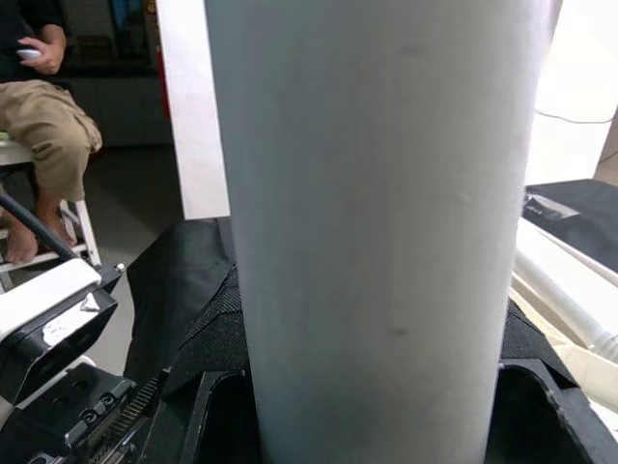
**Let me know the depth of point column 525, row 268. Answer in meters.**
roughly 0.380 m

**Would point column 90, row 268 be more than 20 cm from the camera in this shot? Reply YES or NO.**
NO

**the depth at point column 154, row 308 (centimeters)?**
roughly 34.2 cm

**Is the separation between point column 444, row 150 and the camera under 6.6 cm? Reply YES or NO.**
YES

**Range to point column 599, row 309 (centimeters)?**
roughly 31.4 cm

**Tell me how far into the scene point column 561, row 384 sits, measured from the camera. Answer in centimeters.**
roughly 6.1 cm

